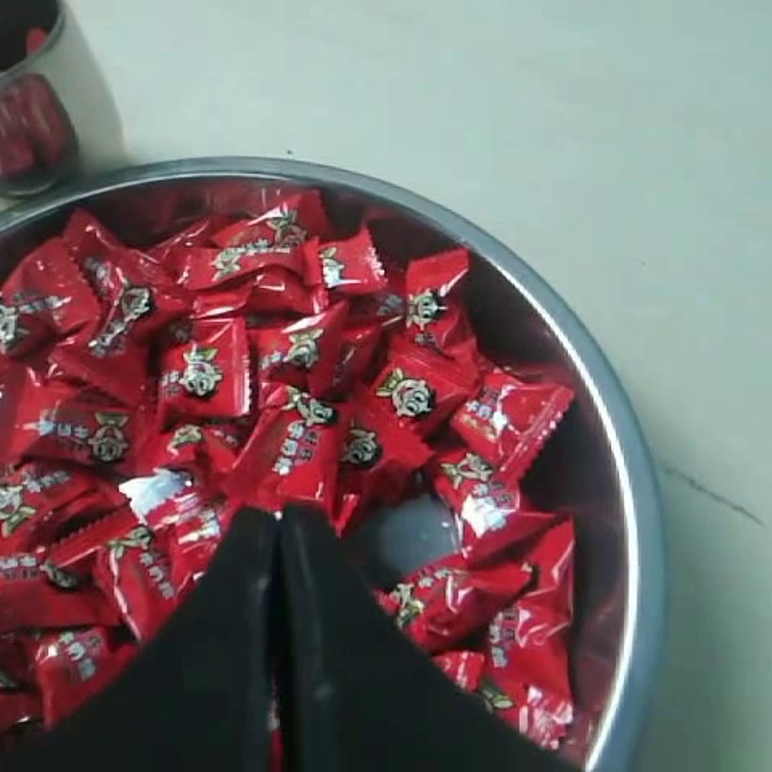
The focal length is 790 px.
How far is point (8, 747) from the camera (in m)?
0.193
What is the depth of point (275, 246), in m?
0.253
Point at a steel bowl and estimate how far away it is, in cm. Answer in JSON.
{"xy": [591, 475], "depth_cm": 19.9}
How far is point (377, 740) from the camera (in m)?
0.062
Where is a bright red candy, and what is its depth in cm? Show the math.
Location: (512, 417)
Opposite edges: (480, 457), (530, 383)
Size in the image = √((530 − 480)² + (457 − 383)²) = 89 px
True size ≈ 2.4 cm
Depth = focal length × true size / size in the image = 790 × 2.4 / 89 = 21.3 cm
